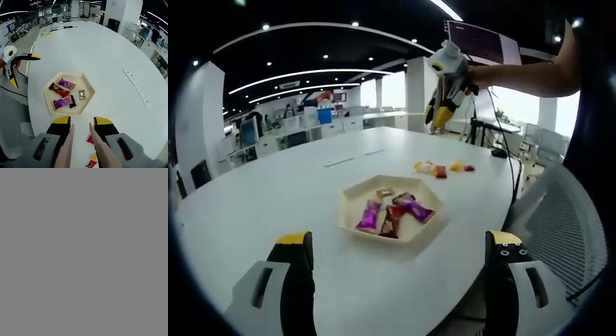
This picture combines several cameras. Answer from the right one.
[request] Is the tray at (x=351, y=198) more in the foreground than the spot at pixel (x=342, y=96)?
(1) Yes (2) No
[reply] 1
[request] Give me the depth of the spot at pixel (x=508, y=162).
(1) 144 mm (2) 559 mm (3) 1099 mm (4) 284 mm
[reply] 2
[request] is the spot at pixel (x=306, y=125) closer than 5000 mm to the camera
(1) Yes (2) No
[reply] 1
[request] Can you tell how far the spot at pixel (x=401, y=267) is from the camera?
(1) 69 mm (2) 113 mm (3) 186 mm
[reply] 3
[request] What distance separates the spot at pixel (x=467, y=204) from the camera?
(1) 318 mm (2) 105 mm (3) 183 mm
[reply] 1
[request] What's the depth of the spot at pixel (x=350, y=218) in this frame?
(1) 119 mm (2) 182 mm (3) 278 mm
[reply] 3
